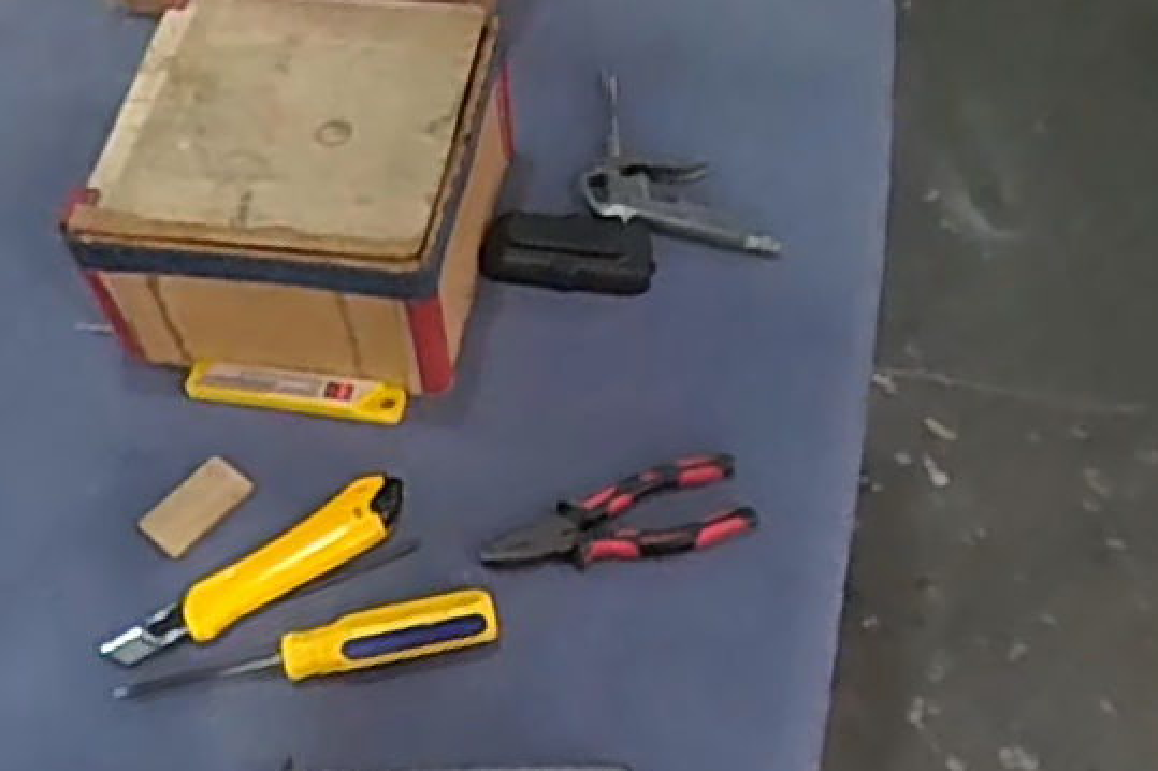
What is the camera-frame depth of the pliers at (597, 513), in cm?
76.3
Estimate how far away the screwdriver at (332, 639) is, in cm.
71.1
